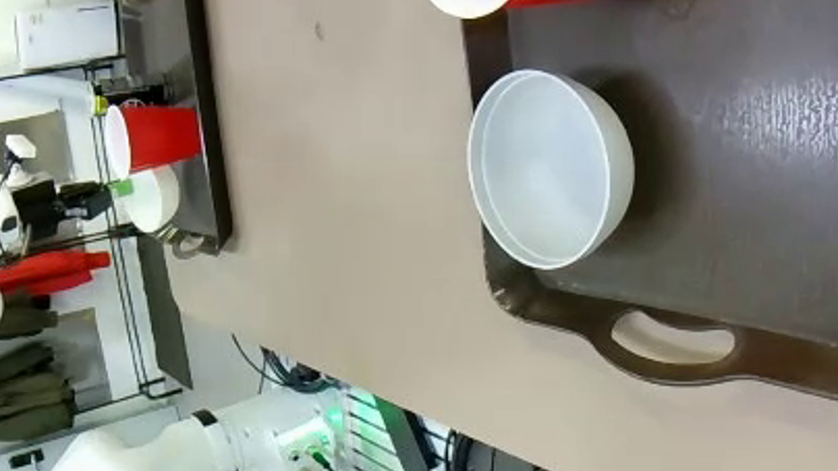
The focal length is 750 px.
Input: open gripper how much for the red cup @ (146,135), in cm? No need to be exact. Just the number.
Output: 8
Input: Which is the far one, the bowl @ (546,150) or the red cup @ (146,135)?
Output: red cup
